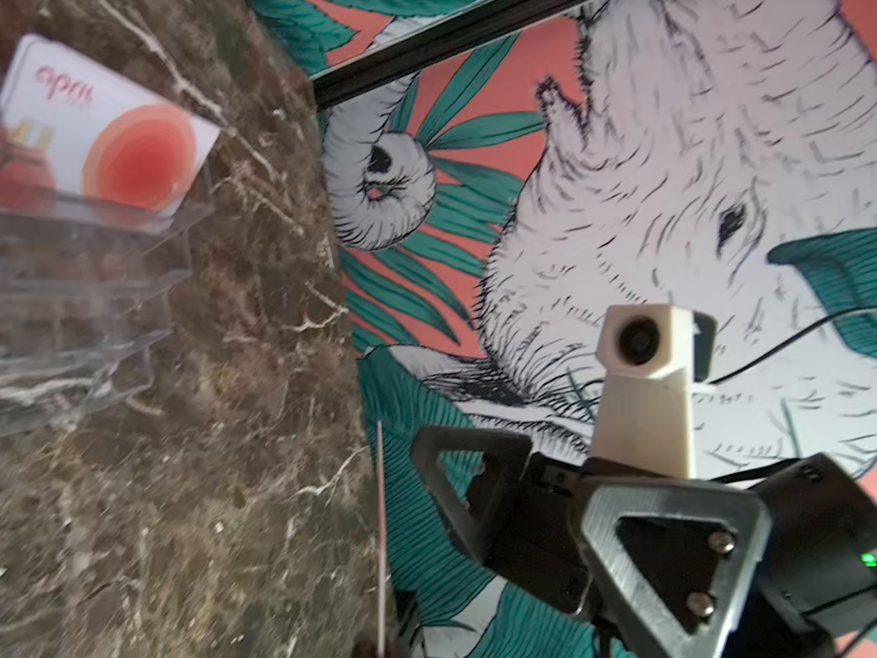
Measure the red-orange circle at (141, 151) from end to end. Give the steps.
Actual span ≈ 4.1 cm
Opposite edges: (130, 205), (152, 105)
Apparent span = √((152 - 130)² + (205 - 105)²) = 102 px
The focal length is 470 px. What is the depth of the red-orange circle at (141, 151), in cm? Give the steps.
Distance from the camera = focal length · actual span / apparent span = 470 · 4.1 / 102 = 18.9 cm
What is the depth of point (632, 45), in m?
0.583
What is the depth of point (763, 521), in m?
0.162
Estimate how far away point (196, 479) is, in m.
0.330
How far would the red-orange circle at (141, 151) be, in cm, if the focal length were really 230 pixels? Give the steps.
Distance from the camera = focal length · actual span / apparent span = 230 · 4.1 / 102 = 9.2 cm
